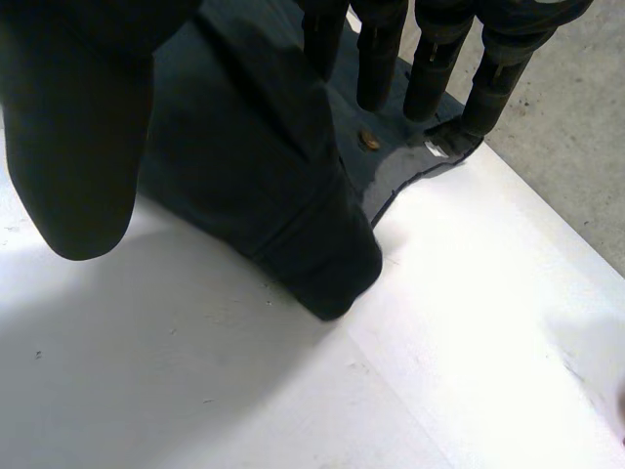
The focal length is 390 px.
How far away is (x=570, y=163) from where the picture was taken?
0.555 metres

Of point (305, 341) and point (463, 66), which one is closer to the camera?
point (305, 341)

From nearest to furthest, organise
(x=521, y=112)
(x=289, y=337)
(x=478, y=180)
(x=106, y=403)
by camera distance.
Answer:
1. (x=106, y=403)
2. (x=289, y=337)
3. (x=478, y=180)
4. (x=521, y=112)

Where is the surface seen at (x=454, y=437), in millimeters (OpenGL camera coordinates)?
(63, -89, -164)

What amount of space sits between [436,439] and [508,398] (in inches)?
2.76

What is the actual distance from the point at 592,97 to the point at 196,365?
0.625 m

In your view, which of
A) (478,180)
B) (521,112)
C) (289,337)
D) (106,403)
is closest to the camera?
(106,403)

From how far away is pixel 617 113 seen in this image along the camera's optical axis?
0.512 metres

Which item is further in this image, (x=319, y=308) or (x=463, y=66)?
(x=463, y=66)

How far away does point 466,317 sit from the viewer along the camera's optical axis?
0.231m

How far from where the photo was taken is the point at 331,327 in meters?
0.166

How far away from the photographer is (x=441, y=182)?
35.9cm

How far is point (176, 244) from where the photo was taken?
15.0 centimetres

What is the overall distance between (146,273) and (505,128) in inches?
24.00

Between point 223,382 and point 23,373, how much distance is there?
5.4 cm

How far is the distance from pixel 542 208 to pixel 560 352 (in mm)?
333

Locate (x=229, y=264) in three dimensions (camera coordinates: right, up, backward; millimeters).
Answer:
(-33, -14, -158)

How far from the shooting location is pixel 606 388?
10.80 inches

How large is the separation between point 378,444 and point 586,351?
0.806 ft

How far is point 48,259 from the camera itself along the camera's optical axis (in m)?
0.120

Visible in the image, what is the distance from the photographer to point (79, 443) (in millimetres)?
97

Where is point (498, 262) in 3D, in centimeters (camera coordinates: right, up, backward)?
(15.4, -2.5, -31.2)
